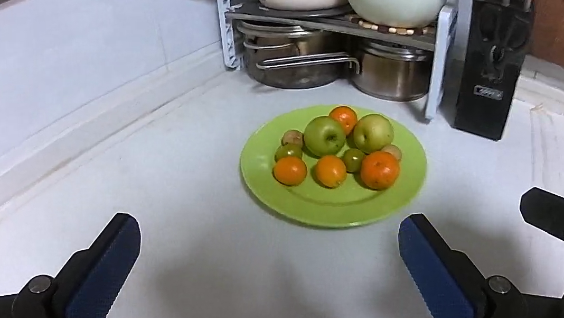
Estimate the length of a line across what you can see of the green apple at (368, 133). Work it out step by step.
True span ≈ 5.2 cm
Edges: (352, 139), (392, 126)
Span in the image = √((392 - 352)² + (139 - 126)²) = 42 px
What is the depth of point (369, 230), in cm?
30.2
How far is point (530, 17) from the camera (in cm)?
28.1
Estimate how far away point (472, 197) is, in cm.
31.8
